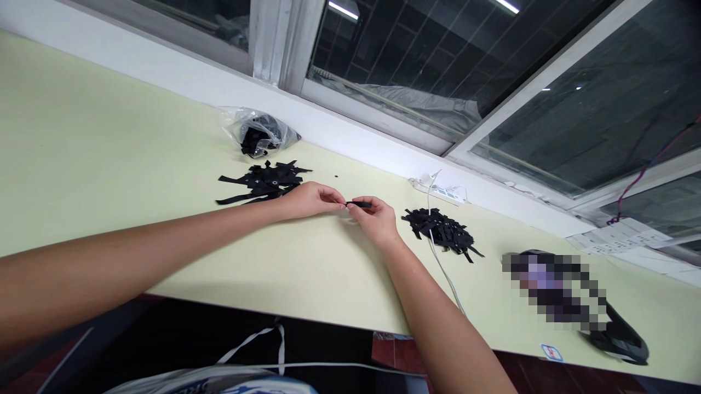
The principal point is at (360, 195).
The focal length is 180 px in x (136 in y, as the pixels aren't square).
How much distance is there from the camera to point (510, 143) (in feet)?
4.282

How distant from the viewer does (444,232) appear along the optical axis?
45.9cm

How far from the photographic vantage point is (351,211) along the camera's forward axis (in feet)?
1.138

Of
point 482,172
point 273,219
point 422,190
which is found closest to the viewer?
point 273,219

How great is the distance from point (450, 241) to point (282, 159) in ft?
1.748

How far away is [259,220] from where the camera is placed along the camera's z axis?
243mm

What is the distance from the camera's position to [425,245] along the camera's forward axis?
1.395 ft

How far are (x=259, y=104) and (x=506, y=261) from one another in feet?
3.209

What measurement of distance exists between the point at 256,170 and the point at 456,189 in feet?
2.312

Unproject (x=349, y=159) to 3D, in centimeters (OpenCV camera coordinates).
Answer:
(-4.2, -18.1, 66.5)

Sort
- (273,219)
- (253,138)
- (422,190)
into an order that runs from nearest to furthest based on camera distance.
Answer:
(273,219)
(253,138)
(422,190)

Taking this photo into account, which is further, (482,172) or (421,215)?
(482,172)

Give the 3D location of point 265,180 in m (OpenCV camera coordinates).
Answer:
(-0.202, -0.041, 0.372)

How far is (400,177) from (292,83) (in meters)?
0.585

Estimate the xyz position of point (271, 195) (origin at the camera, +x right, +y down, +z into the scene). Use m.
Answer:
(-0.182, 0.001, 0.359)

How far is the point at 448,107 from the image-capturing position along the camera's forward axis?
74.9 centimetres

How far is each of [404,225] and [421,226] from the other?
4.4cm

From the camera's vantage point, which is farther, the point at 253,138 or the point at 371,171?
the point at 371,171

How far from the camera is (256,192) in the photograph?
0.345 m

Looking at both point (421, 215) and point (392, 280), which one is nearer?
point (392, 280)

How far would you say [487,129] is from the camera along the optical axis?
0.617 metres

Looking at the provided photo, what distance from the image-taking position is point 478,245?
51.8 cm

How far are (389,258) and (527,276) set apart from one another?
426 mm
